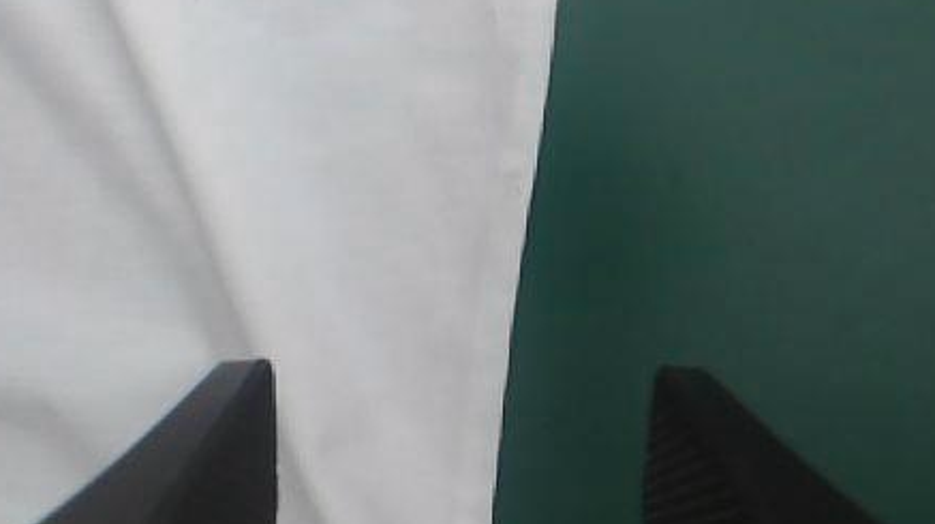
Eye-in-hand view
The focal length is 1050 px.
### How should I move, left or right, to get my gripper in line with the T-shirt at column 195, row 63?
left

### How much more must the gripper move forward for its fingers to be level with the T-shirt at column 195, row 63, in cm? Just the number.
15.2

